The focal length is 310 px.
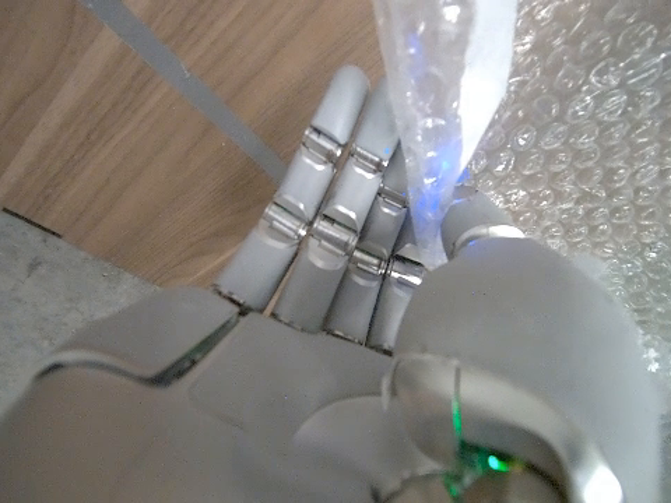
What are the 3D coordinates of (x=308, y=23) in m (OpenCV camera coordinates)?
(-0.017, -0.142, 0.216)

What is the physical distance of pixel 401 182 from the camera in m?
0.116

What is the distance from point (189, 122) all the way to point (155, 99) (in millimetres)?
24

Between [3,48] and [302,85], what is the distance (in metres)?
0.191

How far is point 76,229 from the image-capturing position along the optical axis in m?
0.334

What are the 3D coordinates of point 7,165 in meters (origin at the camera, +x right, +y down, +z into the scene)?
(-0.269, -0.065, 0.283)

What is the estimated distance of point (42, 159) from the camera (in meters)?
0.281

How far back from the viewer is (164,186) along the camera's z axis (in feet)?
0.990

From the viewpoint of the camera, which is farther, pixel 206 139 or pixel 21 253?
pixel 21 253

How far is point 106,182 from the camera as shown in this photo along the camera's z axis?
29.8 cm

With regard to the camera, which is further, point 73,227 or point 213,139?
point 73,227

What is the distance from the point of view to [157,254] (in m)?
0.363

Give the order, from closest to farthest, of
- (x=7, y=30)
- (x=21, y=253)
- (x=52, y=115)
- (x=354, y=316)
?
(x=354, y=316) < (x=7, y=30) < (x=52, y=115) < (x=21, y=253)

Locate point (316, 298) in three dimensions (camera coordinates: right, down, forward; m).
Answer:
(-0.006, 0.015, 0.104)

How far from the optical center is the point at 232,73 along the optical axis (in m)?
0.237

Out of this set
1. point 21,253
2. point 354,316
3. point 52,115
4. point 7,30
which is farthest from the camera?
point 21,253

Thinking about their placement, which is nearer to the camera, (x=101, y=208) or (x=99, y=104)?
(x=99, y=104)

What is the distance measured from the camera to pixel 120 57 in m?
0.230

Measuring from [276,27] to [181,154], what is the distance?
12.7cm

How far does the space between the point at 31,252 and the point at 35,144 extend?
0.341 feet

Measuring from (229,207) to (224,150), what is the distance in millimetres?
59

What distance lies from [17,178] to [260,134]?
0.696 feet

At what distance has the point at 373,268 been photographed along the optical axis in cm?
11.2
